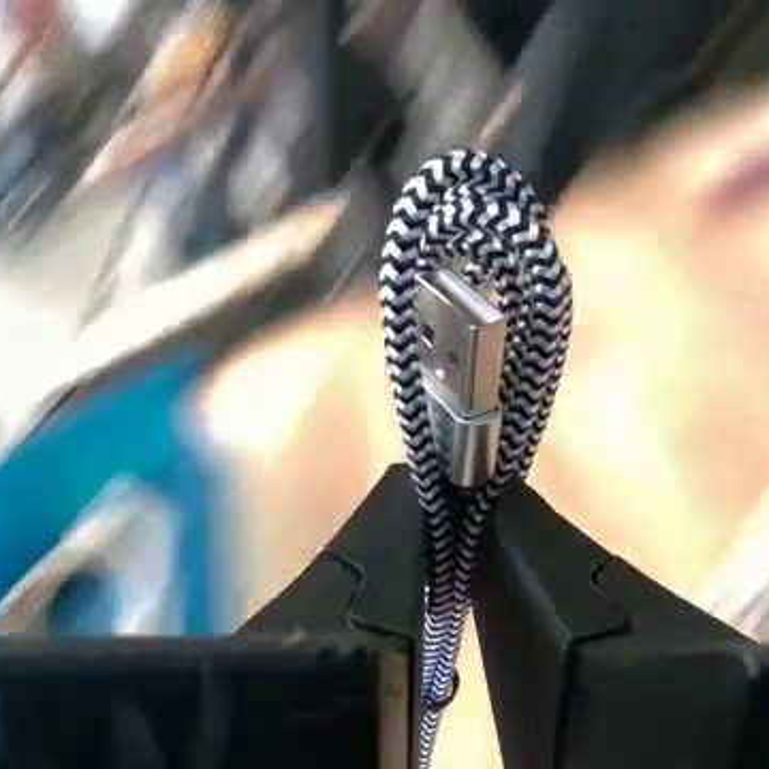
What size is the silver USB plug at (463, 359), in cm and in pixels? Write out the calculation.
Physical span ≈ 2.7 cm
Opposite edges: (456, 273), (474, 486)
Span in pixels = √((474 - 456)² + (486 - 273)²) = 214 px
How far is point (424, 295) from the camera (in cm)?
8.3
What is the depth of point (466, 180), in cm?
8.0
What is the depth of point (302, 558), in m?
0.394
